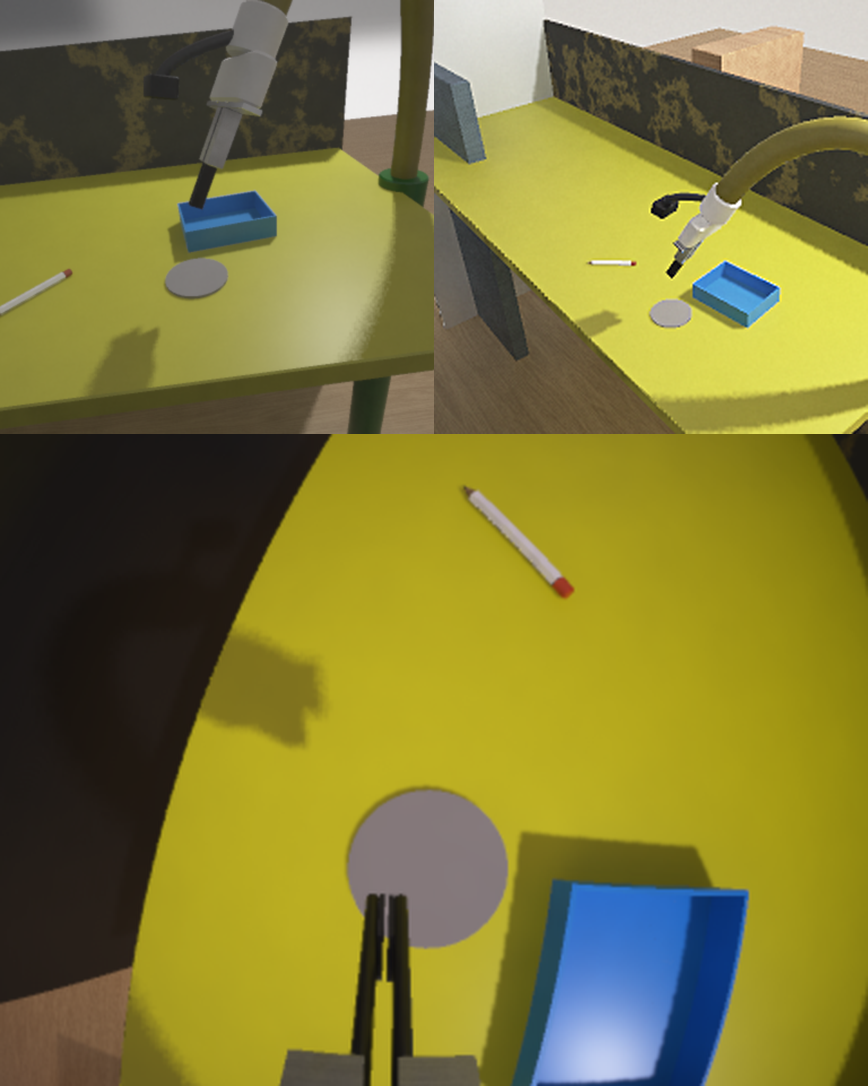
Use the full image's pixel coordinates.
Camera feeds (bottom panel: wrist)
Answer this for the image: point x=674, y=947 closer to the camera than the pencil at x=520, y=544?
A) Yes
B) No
A) Yes
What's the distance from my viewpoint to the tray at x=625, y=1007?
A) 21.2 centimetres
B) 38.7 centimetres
A) 21.2 centimetres
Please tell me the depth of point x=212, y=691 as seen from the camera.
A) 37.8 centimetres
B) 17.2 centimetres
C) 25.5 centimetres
C) 25.5 centimetres
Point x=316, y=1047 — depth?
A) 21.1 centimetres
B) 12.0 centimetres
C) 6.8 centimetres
A) 21.1 centimetres
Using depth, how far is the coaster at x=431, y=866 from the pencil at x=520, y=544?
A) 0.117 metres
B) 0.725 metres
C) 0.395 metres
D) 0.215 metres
D) 0.215 metres
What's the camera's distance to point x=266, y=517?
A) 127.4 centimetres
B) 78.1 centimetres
B) 78.1 centimetres
